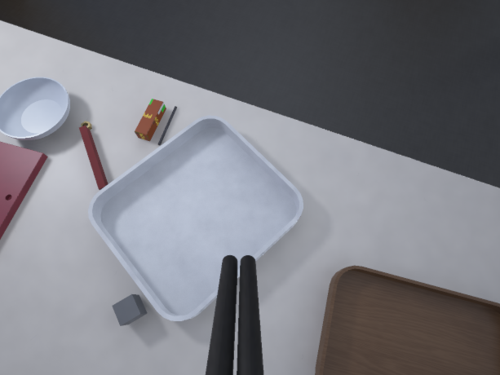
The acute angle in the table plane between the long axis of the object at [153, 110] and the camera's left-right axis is 72 deg.
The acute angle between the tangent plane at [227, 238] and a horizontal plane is 0 deg.
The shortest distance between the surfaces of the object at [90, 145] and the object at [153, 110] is 61 mm.
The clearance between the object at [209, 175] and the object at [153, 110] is 33 mm.
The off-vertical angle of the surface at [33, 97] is 60 deg.
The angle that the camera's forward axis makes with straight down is 22 deg.
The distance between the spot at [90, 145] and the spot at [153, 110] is 101 mm.
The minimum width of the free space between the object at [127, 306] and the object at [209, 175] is 11 mm.
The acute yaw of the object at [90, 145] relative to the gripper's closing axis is 64 deg.
